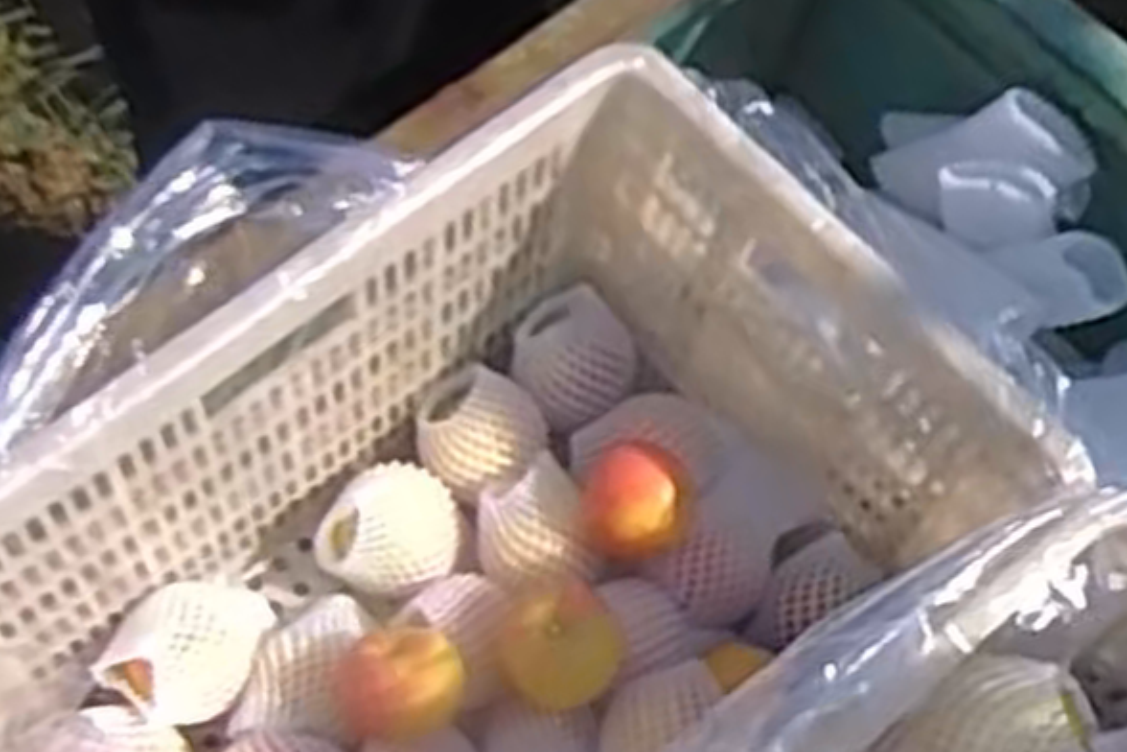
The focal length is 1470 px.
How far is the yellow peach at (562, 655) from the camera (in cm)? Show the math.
Edge pixels: (561, 581), (561, 713)
Actual size ≈ 7.8 cm
Size in the image = 713 − 581 = 132 px
Depth = focal length × actual size ÷ size in the image = 1470 × 7.8 ÷ 132 = 86.9 cm
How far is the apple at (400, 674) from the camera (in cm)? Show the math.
Edge pixels: (335, 683), (465, 683)
Actual size ≈ 7.6 cm
Size in the image = 465 − 335 = 130 px
Depth = focal length × actual size ÷ size in the image = 1470 × 7.6 ÷ 130 = 85.9 cm
